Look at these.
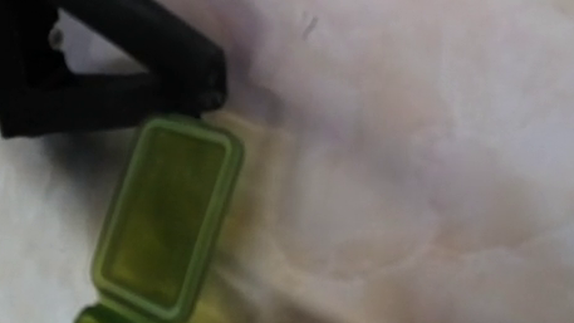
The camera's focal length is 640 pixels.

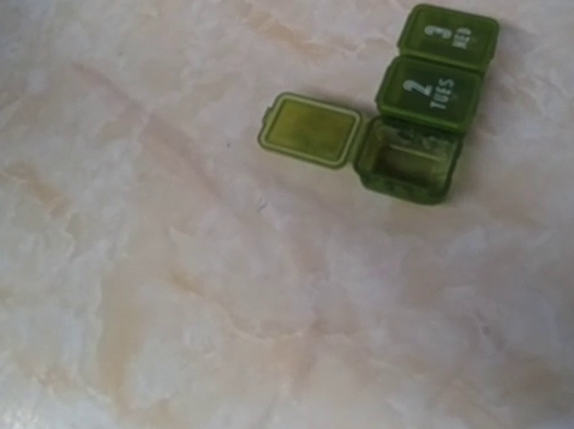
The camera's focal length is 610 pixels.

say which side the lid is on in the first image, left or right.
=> left
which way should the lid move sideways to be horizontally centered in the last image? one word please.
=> left
